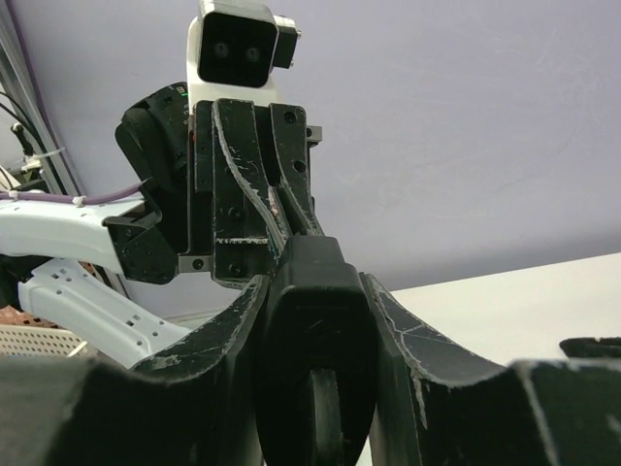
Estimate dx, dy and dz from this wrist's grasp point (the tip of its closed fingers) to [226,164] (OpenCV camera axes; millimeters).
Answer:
(-47, -54, 77)

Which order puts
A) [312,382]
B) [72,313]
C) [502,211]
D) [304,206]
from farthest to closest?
[502,211] > [72,313] > [304,206] > [312,382]

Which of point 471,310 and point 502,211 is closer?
point 471,310

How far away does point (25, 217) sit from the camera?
40.0 cm

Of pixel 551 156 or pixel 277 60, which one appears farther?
pixel 551 156

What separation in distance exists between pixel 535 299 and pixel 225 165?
0.570 meters

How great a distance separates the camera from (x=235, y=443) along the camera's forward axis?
3.30 inches

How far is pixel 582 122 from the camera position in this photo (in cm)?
63.1

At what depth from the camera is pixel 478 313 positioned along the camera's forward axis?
62.3cm

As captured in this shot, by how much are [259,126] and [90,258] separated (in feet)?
0.790

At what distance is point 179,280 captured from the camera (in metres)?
0.785

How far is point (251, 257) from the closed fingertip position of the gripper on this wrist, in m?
0.080

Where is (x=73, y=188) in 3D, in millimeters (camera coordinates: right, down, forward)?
(-388, -72, 693)

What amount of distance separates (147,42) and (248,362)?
2.063 ft

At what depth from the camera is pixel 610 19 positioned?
1.871 ft

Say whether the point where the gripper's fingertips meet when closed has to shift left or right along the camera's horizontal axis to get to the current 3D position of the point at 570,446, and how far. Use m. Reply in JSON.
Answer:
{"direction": "right", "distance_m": 0.017}

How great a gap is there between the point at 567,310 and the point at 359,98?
1.414ft

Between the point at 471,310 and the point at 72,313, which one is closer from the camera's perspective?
the point at 72,313

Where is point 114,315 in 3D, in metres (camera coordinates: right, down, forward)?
(-0.212, 0.089, 0.457)

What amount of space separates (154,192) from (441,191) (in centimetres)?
49.9

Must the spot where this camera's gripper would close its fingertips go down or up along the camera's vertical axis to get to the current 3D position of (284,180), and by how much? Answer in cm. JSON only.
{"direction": "up", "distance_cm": 4.4}

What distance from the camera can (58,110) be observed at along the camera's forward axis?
65.3 centimetres

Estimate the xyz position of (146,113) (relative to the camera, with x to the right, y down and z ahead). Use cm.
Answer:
(-11.3, -8.2, 29.1)

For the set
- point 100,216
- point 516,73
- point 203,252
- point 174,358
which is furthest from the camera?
point 516,73

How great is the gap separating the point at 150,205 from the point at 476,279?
1.826 ft

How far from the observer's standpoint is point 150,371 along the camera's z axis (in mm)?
63

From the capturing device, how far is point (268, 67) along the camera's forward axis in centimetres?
24.9
